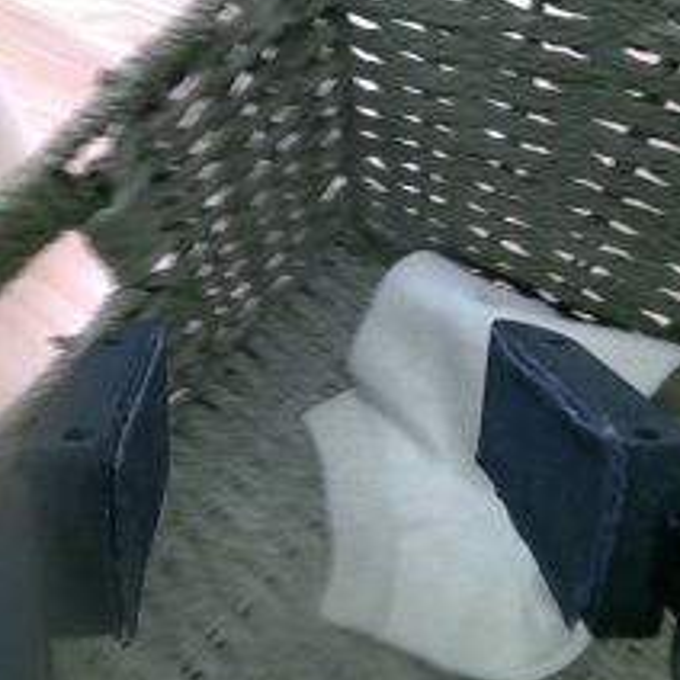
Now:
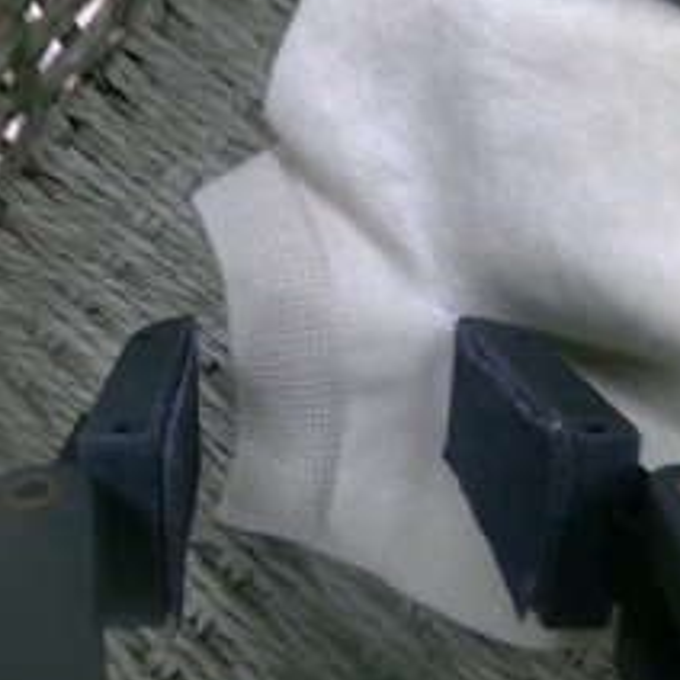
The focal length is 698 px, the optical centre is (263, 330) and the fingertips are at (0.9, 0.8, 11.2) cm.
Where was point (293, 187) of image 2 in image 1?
[365, 409]
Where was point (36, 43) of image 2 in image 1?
[217, 327]
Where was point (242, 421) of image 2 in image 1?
[333, 556]
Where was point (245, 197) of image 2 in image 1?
[336, 415]
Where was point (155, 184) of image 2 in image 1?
[277, 409]
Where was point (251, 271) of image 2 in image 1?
[339, 457]
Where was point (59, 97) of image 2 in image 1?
[222, 356]
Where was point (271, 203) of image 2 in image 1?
[351, 418]
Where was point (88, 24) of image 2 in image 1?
[244, 314]
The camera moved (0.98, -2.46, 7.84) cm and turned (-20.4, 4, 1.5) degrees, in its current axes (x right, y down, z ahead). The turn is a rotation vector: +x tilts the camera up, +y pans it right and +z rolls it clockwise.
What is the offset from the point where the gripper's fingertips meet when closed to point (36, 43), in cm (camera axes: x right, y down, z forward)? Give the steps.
In image 1: (217, 327)
Lens distortion: small
Without the rotation = (217, 327) rotated by (20.4, -4, -1.5) degrees = (159, 68)
Shift in x = 159 - 36 = 123 px
Pixels from centre = 159 - 263 = -104 px
Depth = (focal length * move right - pixels from centre * move ahead) / shift = (698 * 0.98 - (-104) * 7.84) / 123 = (684.04 - (-815.36)) / 123 = 1499.4 / 123 = 12.2 cm
Right of the camera = (x - centre x) * depth / focal length = (36 - 263) * 12.2 / 698 = -4.0 cm
Down from the camera = (y - centre y) * depth / focal length = (43 - 330) * 12.2 / 698 = -5.0 cm
From the fingertips = (right, down, depth) - fingertips = (-4.0, -5.0, 12.2) - (0.9, 0.8, 11.2) = (-4.9, -5.8, 1.0) cm
Between the fingers? no
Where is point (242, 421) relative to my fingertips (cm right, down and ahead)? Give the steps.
In image 1: (333, 556)
Lens distortion: small
Without the rotation = (333, 556) rotated by (20.4, -4, -1.5) degrees = (284, 298)
Shift in y = 298 - 421 = -123 px
Pixels from centre = 298 - 330 = -32 px
Depth = (focal length * move down - pixels from centre * move ahead) / shift = (698 * (-2.46) - (-32) * 7.84) / (-123) = (-1717.08 - (-250.88)) / (-123) = -1466.2 / (-123) = 11.9 cm
Right of the camera = (x - centre x) * depth / focal length = (242 - 263) * 11.9 / 698 = -0.4 cm
Down from the camera = (y - centre y) * depth / focal length = (421 - 330) * 11.9 / 698 = 1.6 cm
From the fingertips = (right, down, depth) - fingertips = (-0.4, 1.6, 11.9) - (0.9, 0.8, 11.2) = (-1.3, 0.8, 0.7) cm
Between the fingers? maybe
